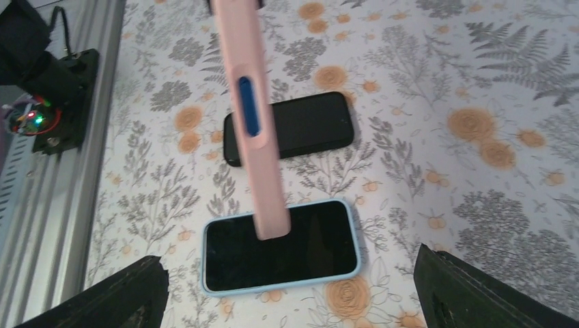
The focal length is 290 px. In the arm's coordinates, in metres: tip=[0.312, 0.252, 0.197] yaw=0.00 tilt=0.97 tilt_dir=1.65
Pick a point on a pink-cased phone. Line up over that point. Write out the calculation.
Pink-cased phone: at (266, 208)
Where the gripper would land: (325, 312)
Error right in the image ≈ -0.010 m
Error up in the image ≈ 0.022 m
Image right, in the arm's axes = (cos(yaw), sin(yaw)) = (cos(0.00), sin(0.00)) = (1.000, 0.000)
Image up, in the arm's axes = (-sin(yaw), cos(yaw)) = (0.000, 1.000)
Move = error right · image right + error up · image up = -0.010 · (1.000, 0.000) + 0.022 · (0.000, 1.000) = (-0.010, 0.022) m
Target = tip + move = (0.312, 0.252) + (-0.010, 0.022) = (0.302, 0.274) m
Length of the move = √((-0.010)² + 0.022²) = 0.024 m
Already lined up (within 0.02 m)? 0.024 ≥ 0.02, so no
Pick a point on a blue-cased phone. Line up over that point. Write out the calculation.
Blue-cased phone: at (250, 264)
Where the gripper would land: (325, 312)
Error right in the image ≈ -0.068 m
Error up in the image ≈ 0.040 m
Image right, in the arm's axes = (cos(yaw), sin(yaw)) = (cos(0.00), sin(0.00)) = (1.000, 0.000)
Image up, in the arm's axes = (-sin(yaw), cos(yaw)) = (0.000, 1.000)
Move = error right · image right + error up · image up = -0.068 · (1.000, 0.000) + 0.040 · (0.000, 1.000) = (-0.068, 0.040) m
Target = tip + move = (0.312, 0.252) + (-0.068, 0.040) = (0.244, 0.292) m
Length of the move = √((-0.068)² + 0.040²) = 0.079 m
Already lined up (within 0.02 m)? 0.079 ≥ 0.02, so no
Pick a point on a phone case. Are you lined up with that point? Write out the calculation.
Phone case: at (218, 294)
Where the gripper would land: (325, 312)
Error right in the image ≈ -0.097 m
Error up in the image ≈ 0.015 m
Image right, in the arm's axes = (cos(yaw), sin(yaw)) = (cos(0.00), sin(0.00)) = (1.000, 0.000)
Image up, in the arm's axes = (-sin(yaw), cos(yaw)) = (0.000, 1.000)
Move = error right · image right + error up · image up = -0.097 · (1.000, 0.000) + 0.015 · (0.000, 1.000) = (-0.097, 0.015) m
Target = tip + move = (0.312, 0.252) + (-0.097, 0.015) = (0.215, 0.267) m
Length of the move = √((-0.097)² + 0.015²) = 0.098 m
Lined up (within 0.02 m)? 0.098 ≥ 0.02, so no
